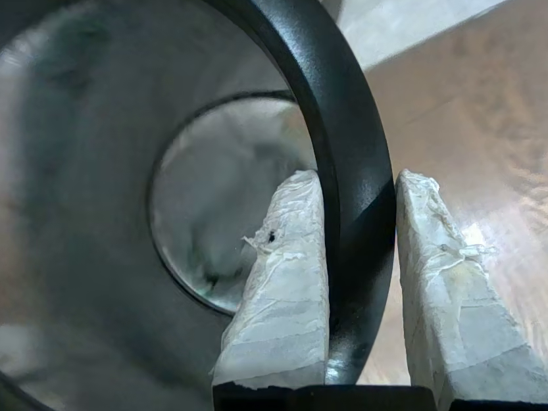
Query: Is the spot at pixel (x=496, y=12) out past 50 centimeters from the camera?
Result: Yes
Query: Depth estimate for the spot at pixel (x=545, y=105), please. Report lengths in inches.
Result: I'd estimate 31.2 inches.
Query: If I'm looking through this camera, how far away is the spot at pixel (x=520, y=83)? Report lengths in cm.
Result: The spot at pixel (x=520, y=83) sits about 80.7 centimeters away.
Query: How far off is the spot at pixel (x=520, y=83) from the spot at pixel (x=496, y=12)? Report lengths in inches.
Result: Around 6.4 inches, point to point.
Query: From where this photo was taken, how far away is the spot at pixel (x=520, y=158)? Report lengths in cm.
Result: That's 78.6 centimeters.
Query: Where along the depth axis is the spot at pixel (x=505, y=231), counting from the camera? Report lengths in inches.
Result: 30.4 inches from the camera.
